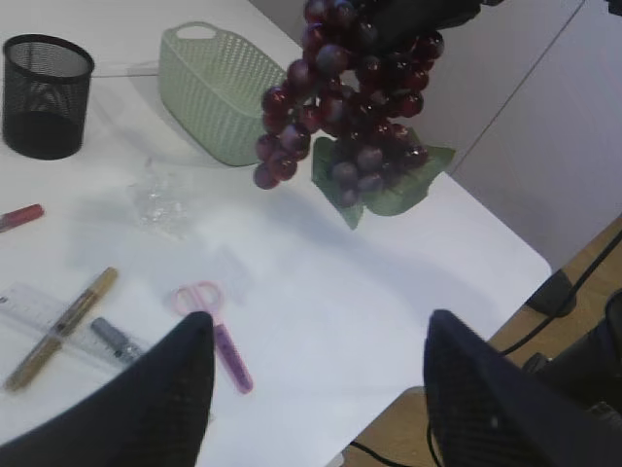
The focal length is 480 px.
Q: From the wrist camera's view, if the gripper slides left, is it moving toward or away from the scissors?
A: toward
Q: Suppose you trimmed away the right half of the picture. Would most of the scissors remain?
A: yes
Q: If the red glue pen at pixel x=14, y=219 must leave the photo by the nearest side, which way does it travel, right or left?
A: left
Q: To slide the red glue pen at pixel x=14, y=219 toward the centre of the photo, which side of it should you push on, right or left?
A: left
